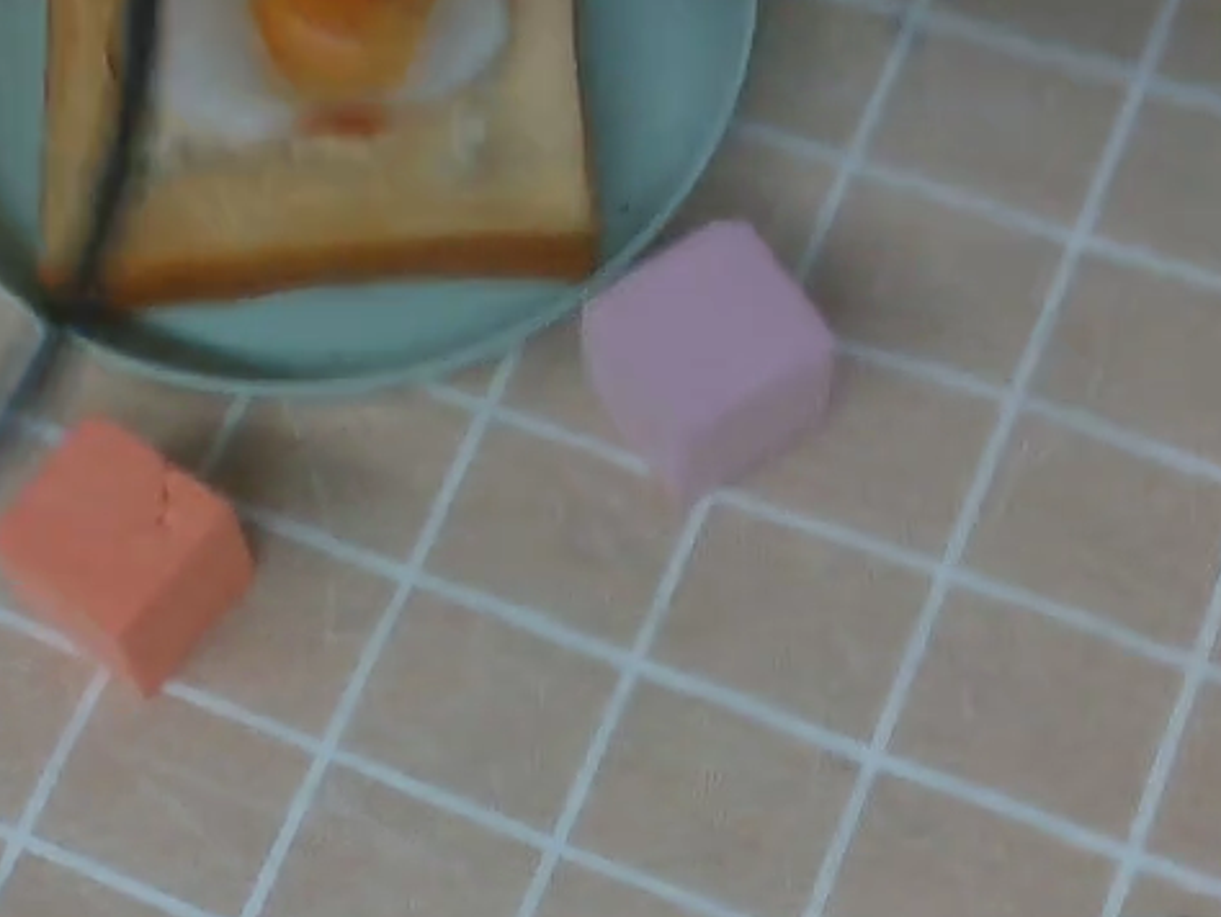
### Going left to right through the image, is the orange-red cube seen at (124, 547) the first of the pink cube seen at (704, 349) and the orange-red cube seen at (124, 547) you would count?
Yes

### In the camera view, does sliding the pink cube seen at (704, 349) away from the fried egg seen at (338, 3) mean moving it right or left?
Right

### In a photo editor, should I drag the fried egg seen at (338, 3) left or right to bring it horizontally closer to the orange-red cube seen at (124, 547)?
Left

